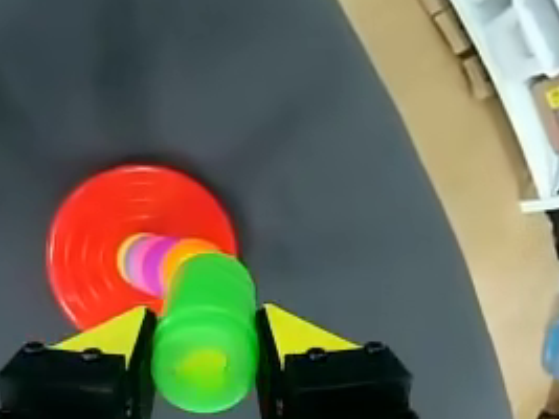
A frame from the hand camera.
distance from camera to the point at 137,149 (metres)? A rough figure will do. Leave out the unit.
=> 0.39
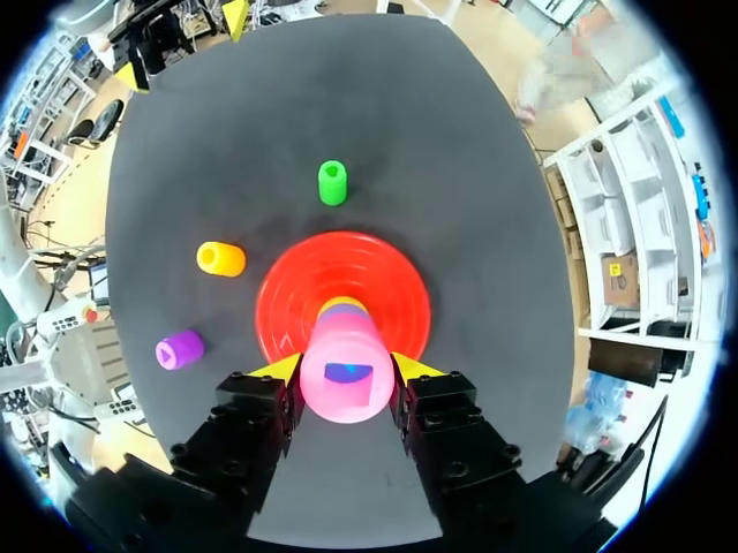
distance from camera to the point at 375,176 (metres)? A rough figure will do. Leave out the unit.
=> 0.25
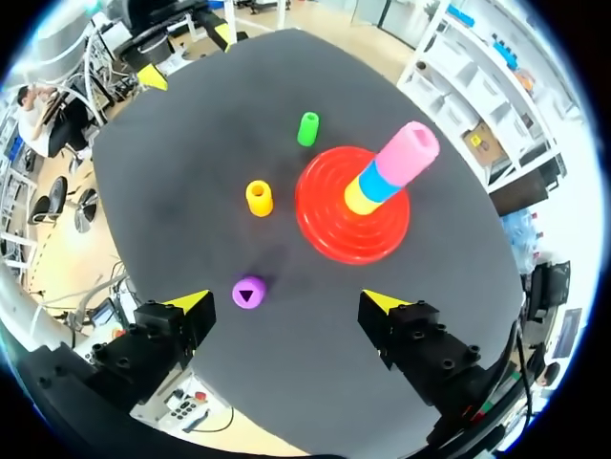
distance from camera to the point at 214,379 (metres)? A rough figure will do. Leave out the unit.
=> 0.21
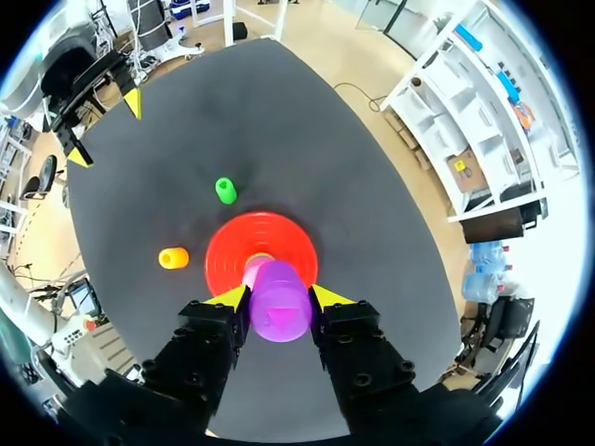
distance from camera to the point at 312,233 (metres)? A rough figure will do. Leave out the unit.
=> 0.32
